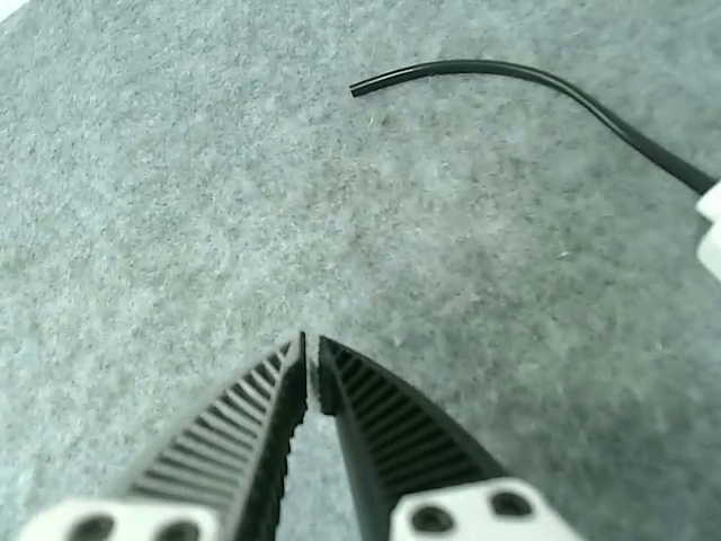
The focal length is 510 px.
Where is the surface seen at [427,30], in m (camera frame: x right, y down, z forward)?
(0.027, -0.079, 0.175)

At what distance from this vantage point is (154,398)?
17.0 centimetres

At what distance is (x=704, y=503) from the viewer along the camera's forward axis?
11.2 cm

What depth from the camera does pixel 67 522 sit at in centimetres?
6.9

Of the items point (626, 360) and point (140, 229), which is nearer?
point (626, 360)

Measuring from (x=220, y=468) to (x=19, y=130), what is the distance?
235mm

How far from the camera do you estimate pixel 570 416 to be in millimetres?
126

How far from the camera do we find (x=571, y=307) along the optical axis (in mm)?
133

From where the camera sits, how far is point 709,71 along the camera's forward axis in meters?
0.139

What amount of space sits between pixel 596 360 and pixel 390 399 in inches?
2.30

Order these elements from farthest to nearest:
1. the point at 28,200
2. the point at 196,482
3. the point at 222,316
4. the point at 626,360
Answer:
1. the point at 28,200
2. the point at 222,316
3. the point at 626,360
4. the point at 196,482

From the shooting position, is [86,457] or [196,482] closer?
[196,482]

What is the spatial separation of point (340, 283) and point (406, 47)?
85 millimetres

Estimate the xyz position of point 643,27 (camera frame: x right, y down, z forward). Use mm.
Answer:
(86, -68, 149)

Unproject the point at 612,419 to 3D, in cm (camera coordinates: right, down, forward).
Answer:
(6.3, 3.7, 12.2)

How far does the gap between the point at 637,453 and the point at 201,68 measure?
0.202 meters

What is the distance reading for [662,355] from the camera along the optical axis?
0.123m

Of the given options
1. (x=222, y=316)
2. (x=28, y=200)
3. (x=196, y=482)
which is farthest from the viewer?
(x=28, y=200)

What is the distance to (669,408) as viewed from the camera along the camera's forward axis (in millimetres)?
119

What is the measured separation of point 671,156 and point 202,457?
134mm

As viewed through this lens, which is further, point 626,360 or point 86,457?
point 86,457

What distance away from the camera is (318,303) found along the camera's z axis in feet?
0.522

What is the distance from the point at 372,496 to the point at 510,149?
109mm
